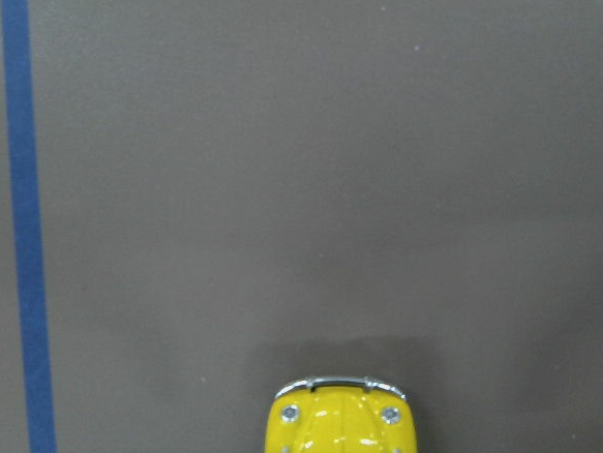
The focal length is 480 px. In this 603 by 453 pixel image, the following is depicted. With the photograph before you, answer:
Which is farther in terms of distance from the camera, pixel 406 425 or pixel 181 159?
pixel 181 159

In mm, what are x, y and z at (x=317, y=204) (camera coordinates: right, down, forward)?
(5, -8, 168)

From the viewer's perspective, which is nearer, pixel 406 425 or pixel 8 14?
pixel 406 425

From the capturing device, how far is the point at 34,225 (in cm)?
17.4

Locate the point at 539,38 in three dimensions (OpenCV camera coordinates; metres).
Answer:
(0.081, -0.064, 0.162)

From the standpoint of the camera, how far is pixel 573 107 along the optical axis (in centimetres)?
16.1

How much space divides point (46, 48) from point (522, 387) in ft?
0.676

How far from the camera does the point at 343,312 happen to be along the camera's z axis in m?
0.168

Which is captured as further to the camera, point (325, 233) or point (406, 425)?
point (325, 233)

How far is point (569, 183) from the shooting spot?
0.532 ft

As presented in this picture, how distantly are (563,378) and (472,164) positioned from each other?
80 millimetres

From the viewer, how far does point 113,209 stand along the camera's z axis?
0.565ft

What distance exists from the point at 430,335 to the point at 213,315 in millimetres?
77

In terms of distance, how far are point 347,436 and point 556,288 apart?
0.088 metres

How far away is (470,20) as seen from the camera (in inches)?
6.41

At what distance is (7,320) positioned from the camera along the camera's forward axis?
176 mm

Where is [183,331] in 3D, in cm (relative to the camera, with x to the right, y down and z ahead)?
(-4.2, 3.7, 17.2)

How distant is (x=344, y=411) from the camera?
148 millimetres

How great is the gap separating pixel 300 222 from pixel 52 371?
0.105m

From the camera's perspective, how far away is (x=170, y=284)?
17.2 centimetres

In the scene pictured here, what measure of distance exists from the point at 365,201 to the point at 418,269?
30 millimetres
